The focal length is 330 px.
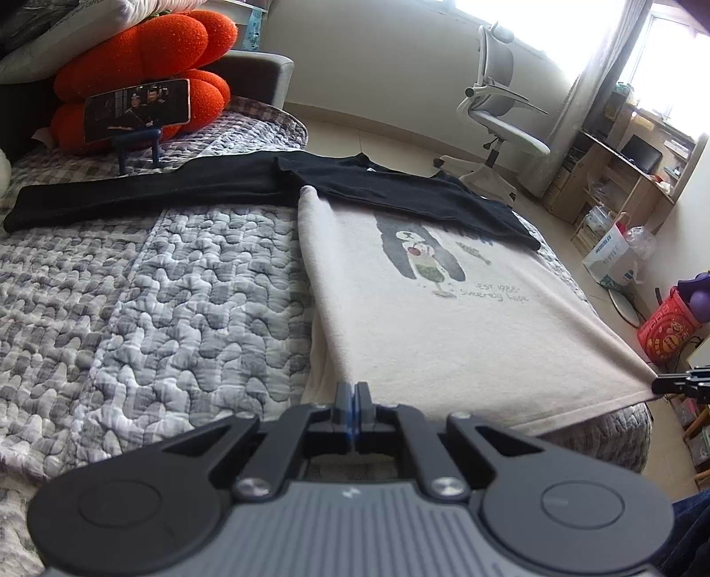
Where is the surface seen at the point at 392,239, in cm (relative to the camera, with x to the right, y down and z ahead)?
(4.8, -8.2, 36.2)

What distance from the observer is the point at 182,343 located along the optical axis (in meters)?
0.210

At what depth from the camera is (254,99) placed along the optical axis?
2.071 ft

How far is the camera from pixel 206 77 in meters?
0.489

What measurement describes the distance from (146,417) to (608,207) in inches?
97.40

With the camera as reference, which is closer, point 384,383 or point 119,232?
point 384,383

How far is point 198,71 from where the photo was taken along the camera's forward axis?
1.605 feet

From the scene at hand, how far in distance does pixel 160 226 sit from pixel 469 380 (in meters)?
0.318

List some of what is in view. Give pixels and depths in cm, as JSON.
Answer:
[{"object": "little blue stand", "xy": [137, 138], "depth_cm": 33.3}]

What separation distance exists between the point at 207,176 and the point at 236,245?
0.144m

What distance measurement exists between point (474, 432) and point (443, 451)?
0.014 m

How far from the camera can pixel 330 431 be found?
94 millimetres

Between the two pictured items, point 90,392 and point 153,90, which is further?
point 153,90

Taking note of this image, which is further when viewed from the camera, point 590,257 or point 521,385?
point 590,257

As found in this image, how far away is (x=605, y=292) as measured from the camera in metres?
1.482

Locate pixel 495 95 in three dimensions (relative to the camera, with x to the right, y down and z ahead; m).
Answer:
(0.797, -1.194, 1.409)

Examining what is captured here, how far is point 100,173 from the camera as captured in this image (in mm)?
339

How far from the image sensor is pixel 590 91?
1431mm
